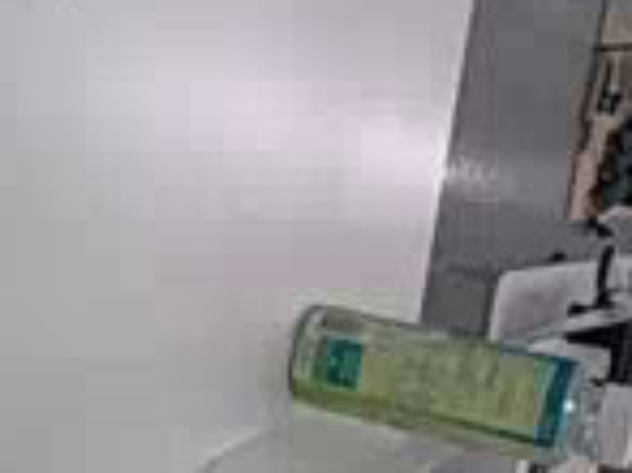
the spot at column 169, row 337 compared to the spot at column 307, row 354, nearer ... the spot at column 169, row 337
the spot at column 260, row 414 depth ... 47 centimeters
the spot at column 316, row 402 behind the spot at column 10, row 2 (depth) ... 19 centimeters
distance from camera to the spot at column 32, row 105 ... 31 centimeters
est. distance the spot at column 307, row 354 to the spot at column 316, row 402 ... 3 centimeters
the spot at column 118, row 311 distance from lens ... 36 centimeters
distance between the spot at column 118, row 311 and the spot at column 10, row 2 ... 12 centimeters
